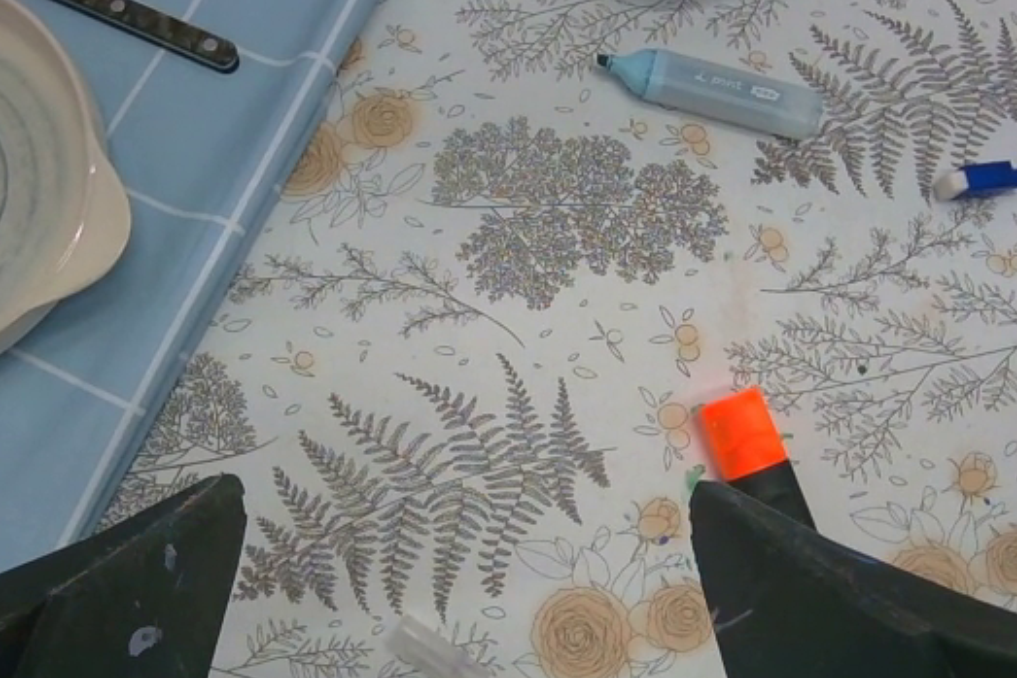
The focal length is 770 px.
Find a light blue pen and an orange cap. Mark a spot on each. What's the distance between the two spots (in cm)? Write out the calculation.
Light blue pen: at (741, 98), depth ≈ 33.7 cm
Orange cap: at (745, 440), depth ≈ 30.5 cm
Gap in the image plane ≈ 15.1 cm
Depth gap = 33.7 - 30.5 = 3.2 cm
Distance = √(gap in the image plane² + depth gap²) = √(15.1² + 3.2²) = 15.4 cm
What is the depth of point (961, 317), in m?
0.34
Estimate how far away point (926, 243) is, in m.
0.34
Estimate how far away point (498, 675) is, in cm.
29.8
